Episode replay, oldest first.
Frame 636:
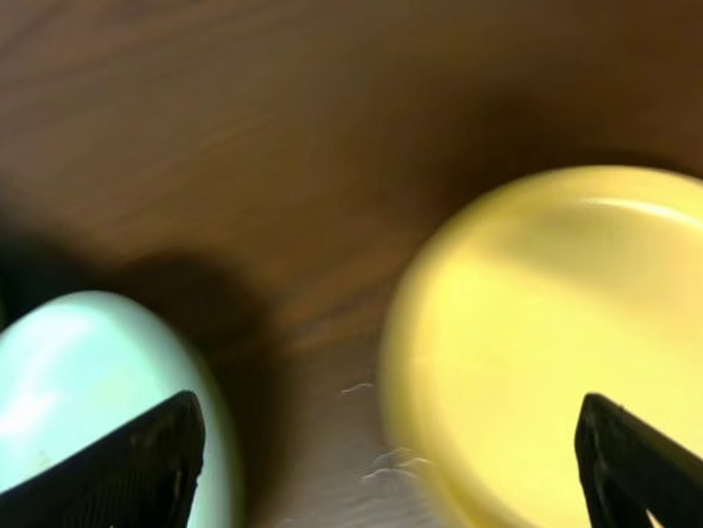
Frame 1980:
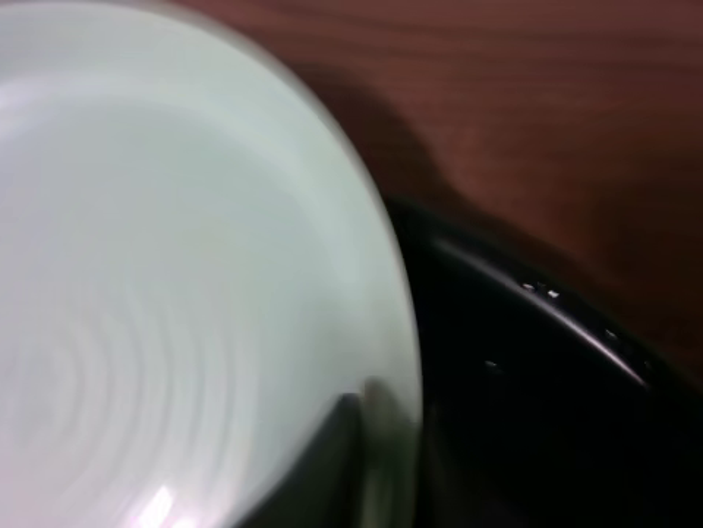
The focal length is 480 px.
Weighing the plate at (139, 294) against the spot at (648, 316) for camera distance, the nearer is the spot at (648, 316).
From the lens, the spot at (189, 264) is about 14.0 cm away.
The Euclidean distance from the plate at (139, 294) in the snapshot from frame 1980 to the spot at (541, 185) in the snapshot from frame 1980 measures 11.9 cm.
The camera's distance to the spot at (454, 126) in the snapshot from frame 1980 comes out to 14.6 cm.
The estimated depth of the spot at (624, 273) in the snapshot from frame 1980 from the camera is 11.3 cm.
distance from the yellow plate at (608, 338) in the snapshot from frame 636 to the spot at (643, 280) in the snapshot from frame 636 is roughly 3.1 cm
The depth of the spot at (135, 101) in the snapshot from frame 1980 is 14.7 cm.
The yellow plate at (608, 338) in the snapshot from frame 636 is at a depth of 21.1 cm.
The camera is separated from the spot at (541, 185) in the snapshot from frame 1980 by 12.9 cm.
